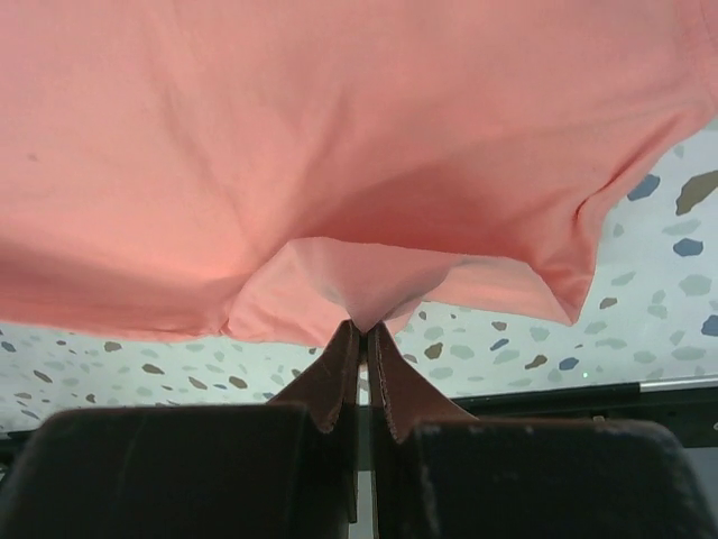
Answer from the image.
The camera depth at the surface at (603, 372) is 12in.
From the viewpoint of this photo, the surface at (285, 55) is 8in away.
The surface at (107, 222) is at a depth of 11in.
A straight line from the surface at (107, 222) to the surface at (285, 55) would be 6in long.
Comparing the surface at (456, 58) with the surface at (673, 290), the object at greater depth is the surface at (673, 290).
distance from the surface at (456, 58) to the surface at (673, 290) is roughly 7in
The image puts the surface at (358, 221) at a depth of 10in.
